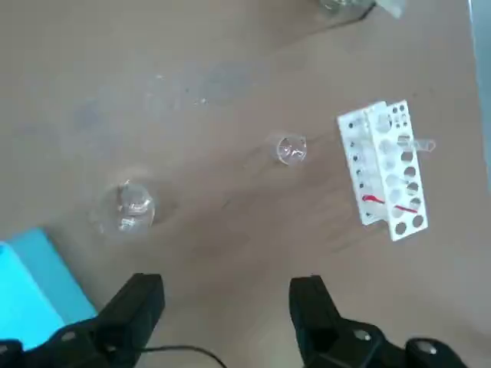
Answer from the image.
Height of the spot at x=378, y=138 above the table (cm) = 9.6
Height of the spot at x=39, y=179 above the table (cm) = 0.0
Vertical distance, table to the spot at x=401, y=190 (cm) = 9.7
